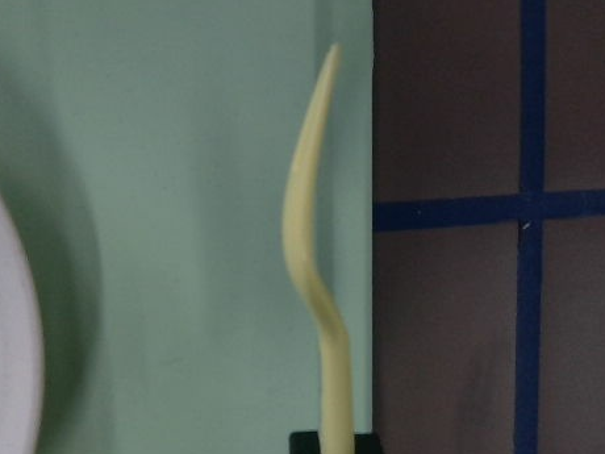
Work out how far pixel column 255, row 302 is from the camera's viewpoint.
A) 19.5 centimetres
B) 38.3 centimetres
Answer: A)
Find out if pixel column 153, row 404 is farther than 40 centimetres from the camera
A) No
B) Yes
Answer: A)
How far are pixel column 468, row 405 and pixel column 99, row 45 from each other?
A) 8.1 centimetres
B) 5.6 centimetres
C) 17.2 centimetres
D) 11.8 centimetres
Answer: C)
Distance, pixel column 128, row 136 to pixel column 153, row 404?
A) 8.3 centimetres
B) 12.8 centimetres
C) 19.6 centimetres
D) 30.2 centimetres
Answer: A)
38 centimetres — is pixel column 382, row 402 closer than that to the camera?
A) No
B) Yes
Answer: B)
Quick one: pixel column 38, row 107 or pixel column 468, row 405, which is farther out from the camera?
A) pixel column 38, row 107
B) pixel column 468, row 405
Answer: B)
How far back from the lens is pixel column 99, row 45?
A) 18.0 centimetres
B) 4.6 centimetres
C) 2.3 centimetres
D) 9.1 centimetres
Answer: A)
